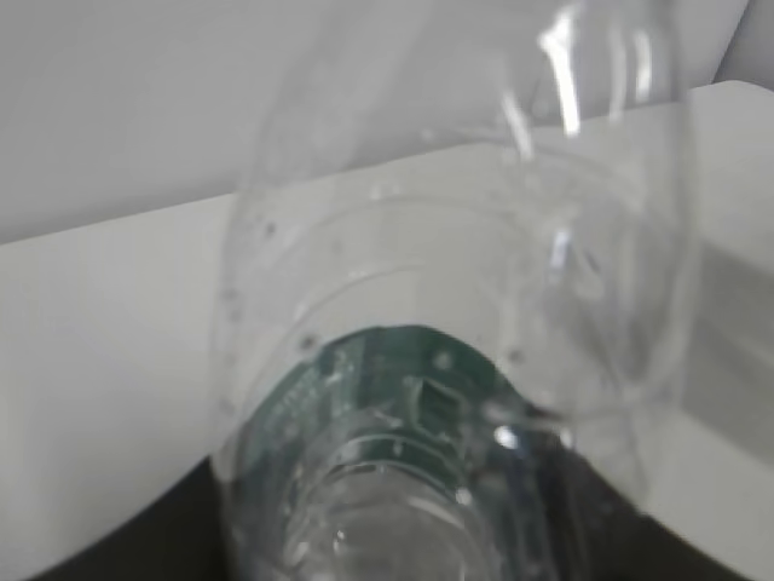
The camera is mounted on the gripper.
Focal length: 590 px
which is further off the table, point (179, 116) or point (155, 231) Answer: point (179, 116)
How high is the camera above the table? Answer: around 15.4 cm
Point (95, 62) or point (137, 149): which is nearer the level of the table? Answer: point (137, 149)
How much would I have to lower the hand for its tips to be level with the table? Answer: around 6.1 cm
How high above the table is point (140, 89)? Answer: around 5.5 cm
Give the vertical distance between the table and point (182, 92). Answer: around 5.2 cm
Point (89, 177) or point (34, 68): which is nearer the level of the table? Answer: point (89, 177)
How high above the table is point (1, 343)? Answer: around 0.0 cm
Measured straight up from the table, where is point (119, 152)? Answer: around 2.7 cm
